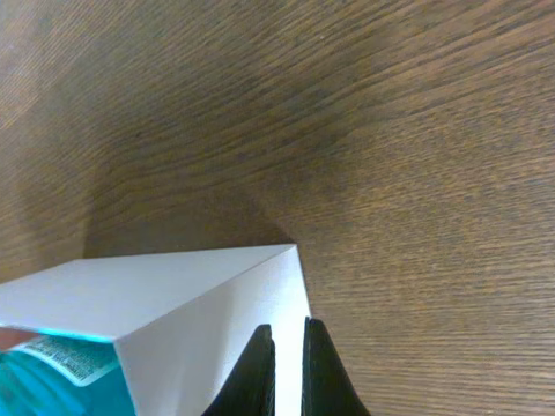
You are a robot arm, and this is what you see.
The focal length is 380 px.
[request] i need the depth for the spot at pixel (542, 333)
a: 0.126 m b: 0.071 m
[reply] a
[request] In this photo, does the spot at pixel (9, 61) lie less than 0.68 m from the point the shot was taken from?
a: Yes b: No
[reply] a
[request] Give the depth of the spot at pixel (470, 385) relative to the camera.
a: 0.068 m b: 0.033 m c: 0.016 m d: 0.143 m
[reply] d
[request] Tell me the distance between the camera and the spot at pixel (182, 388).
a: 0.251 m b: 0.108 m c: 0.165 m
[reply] b
